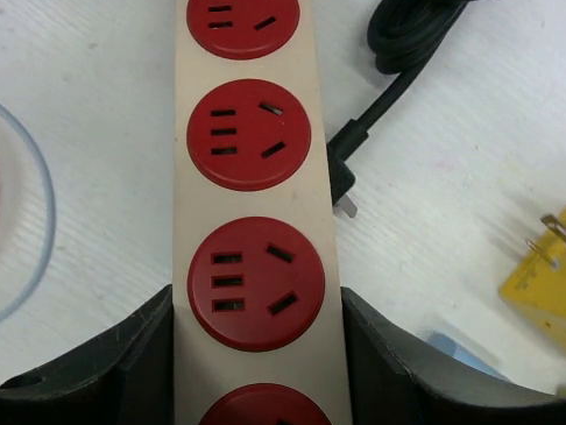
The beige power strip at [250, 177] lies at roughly 13 cm from the camera.
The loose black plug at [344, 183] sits 19 cm from the camera.
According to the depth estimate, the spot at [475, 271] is 23 cm from the camera.
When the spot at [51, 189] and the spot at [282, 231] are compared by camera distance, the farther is the spot at [51, 189].
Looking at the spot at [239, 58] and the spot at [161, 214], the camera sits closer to the spot at [239, 58].
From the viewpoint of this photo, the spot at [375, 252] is 23 cm away.
